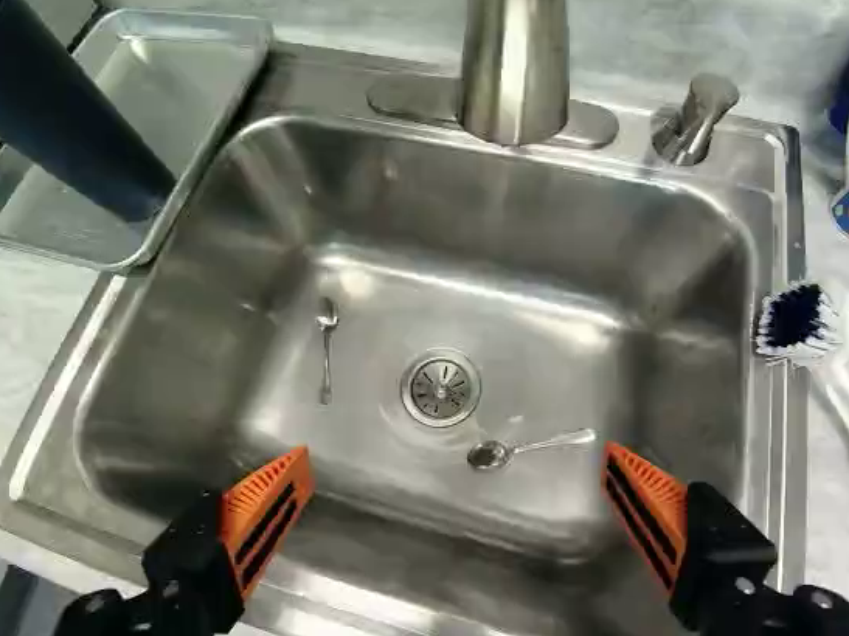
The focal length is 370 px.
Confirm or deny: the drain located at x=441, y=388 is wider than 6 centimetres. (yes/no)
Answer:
yes
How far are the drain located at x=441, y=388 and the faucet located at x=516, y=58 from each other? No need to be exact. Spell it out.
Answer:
forty-two centimetres
